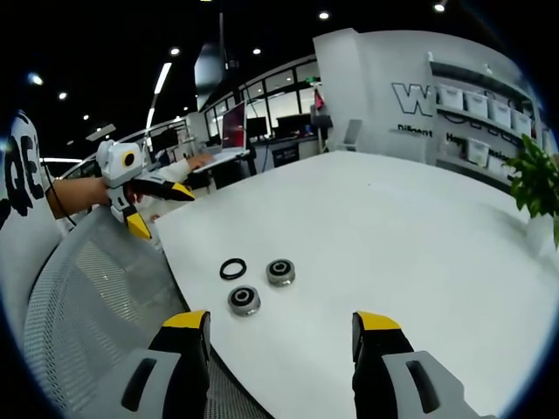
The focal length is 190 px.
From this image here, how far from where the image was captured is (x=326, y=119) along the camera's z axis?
86.39 inches

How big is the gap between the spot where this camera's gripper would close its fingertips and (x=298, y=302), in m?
0.111

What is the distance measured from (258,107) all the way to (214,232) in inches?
166.66

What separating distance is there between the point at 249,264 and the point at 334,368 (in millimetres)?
211

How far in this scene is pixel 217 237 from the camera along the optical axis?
1.265ft

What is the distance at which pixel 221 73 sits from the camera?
46.4 centimetres

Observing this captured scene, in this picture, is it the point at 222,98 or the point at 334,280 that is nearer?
the point at 334,280

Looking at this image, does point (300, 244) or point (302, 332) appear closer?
point (302, 332)

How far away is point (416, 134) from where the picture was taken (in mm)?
1502

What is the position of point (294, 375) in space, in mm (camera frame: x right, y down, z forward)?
(13, 159, 141)

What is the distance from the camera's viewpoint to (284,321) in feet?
0.665

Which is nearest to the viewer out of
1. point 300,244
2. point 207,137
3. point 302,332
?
point 302,332

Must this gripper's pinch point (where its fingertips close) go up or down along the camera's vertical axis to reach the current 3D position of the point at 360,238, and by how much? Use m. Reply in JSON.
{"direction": "up", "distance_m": 0.030}

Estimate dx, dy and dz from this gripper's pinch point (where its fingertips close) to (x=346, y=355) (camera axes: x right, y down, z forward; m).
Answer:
(0.065, 0.082, 0.026)

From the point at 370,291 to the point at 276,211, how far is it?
295 millimetres

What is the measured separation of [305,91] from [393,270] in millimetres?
3568

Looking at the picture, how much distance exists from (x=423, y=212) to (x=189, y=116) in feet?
17.700

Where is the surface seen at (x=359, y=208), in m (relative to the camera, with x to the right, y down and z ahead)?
(0.186, -0.032, 0.416)

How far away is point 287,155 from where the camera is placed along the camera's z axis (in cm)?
217.2

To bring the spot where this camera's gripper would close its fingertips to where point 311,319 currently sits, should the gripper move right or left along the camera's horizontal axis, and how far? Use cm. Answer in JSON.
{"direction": "right", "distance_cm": 3.2}

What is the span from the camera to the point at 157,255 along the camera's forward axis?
347 millimetres

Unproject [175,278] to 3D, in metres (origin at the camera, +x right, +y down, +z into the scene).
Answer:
(-0.193, 0.103, 0.287)

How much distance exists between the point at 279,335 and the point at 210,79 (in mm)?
878

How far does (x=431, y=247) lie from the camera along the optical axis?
261 millimetres

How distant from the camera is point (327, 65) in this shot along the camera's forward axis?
182.3 cm

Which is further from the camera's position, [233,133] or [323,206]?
[233,133]

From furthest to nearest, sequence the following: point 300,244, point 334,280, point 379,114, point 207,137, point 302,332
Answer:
1. point 207,137
2. point 379,114
3. point 300,244
4. point 334,280
5. point 302,332
